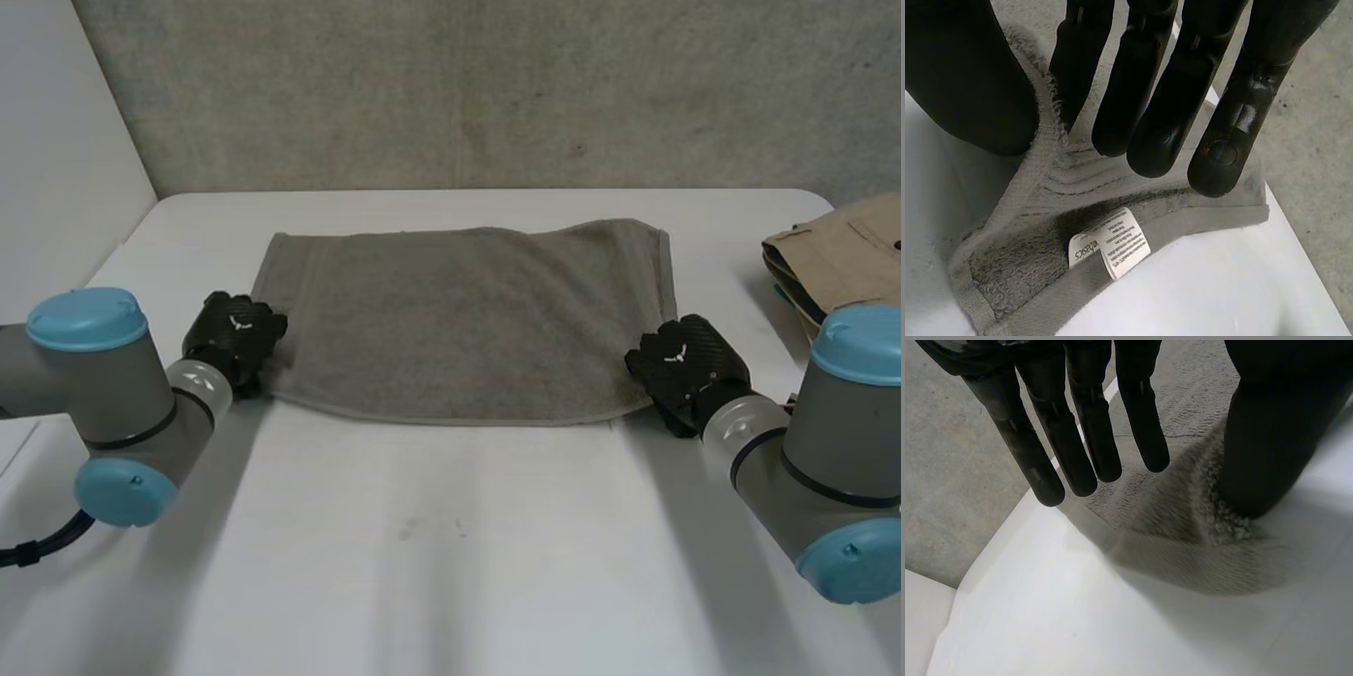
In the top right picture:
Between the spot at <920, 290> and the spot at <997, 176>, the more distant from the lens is the spot at <997, 176>.
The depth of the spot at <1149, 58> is thirteen centimetres.
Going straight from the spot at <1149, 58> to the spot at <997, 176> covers eight centimetres.
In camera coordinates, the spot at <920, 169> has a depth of fourteen centimetres.
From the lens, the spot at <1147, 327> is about twenty centimetres away.
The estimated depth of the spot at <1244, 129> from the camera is twelve centimetres.
